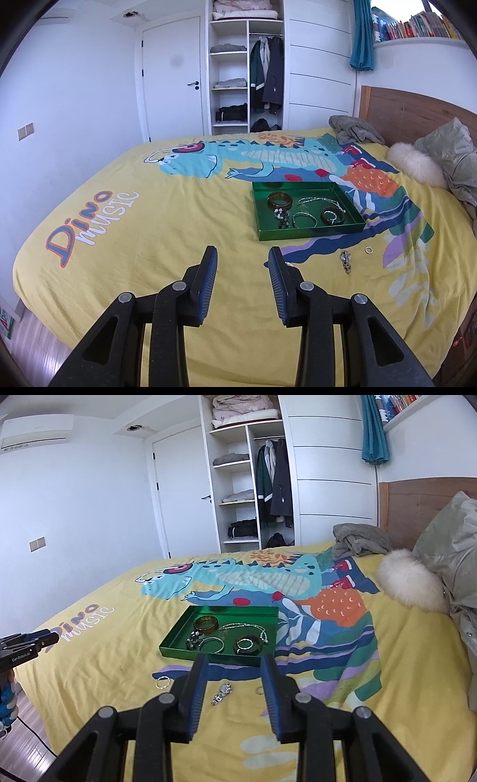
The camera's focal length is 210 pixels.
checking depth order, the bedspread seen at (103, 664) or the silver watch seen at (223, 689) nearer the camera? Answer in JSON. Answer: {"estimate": "silver watch"}
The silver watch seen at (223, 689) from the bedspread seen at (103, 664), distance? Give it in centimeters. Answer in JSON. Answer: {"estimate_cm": 37.2}
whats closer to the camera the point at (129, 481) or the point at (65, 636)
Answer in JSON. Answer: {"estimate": "point at (65, 636)"}
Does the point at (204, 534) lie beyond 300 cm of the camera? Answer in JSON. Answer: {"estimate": false}
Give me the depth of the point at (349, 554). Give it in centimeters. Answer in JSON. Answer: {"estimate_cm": 86.6}
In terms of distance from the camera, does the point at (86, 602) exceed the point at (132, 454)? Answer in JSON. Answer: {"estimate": false}
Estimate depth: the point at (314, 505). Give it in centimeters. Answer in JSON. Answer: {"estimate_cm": 151.2}
